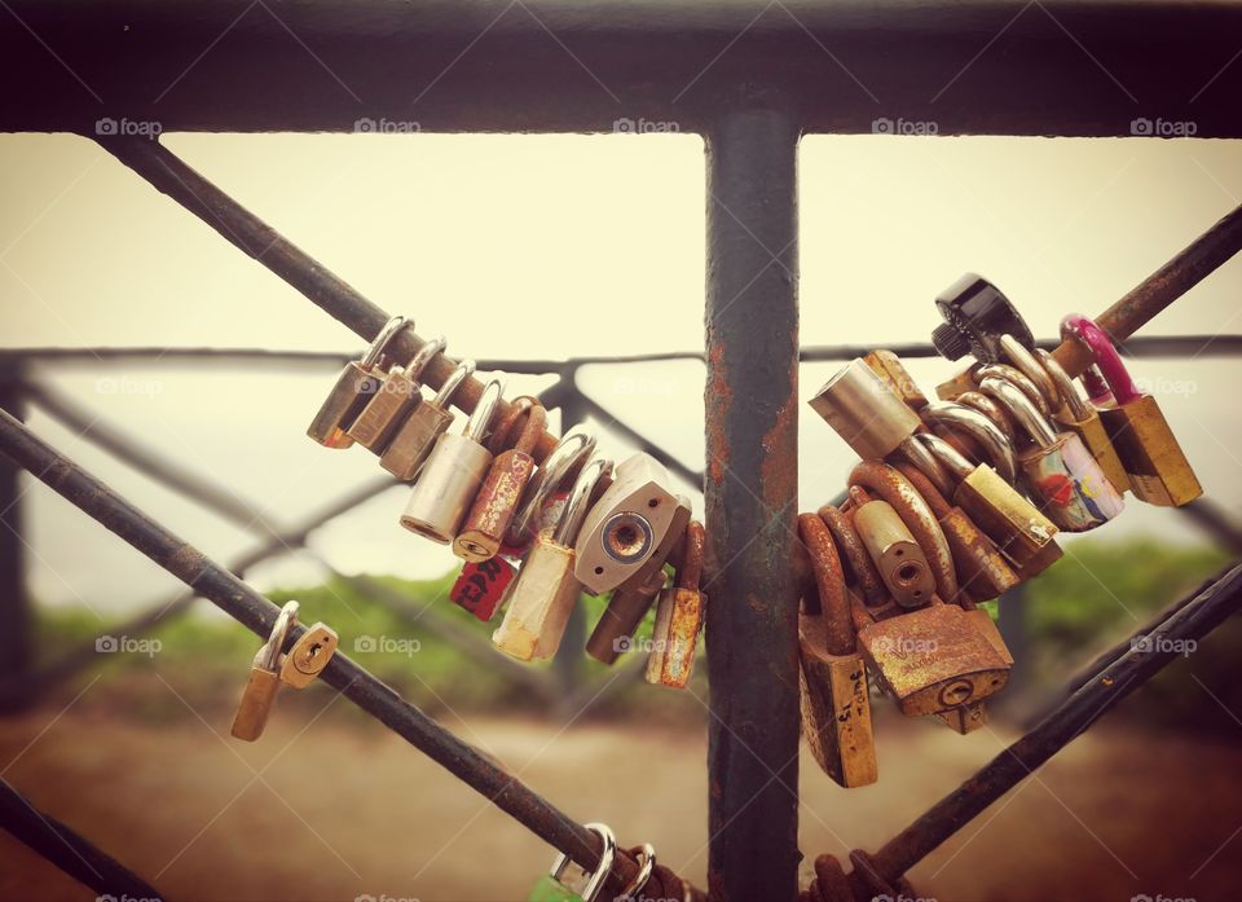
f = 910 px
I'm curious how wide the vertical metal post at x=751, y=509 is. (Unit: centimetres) Somewhere near 2.8 cm.
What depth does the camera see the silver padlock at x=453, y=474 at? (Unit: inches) Close to 11.6 in.
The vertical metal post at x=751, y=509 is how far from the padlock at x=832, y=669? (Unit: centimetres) Approximately 5.8 cm.
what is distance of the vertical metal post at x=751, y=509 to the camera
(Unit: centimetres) Somewhere near 29.8 cm.
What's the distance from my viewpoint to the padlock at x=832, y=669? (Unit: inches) Around 11.6 in.
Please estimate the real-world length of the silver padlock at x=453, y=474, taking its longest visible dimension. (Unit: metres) Probably 0.056 m.
